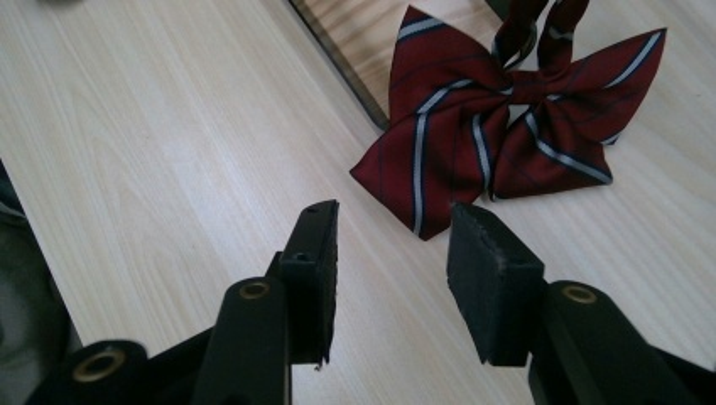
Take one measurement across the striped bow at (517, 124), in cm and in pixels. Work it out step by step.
Actual size ≈ 12.0 cm
Edges: (390, 81), (603, 153)
Apparent size = √((603 − 390)² + (153 − 81)²) = 225 px
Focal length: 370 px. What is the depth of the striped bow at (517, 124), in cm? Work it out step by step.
Depth = focal length × actual size / apparent size = 370 × 12.0 / 225 = 19.7 cm
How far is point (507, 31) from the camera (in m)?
0.160
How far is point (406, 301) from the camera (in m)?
0.210
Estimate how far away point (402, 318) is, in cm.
20.9
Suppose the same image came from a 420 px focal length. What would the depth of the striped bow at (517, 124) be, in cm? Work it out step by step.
Depth = focal length × actual size / apparent size = 420 × 12.0 / 225 = 22.4 cm
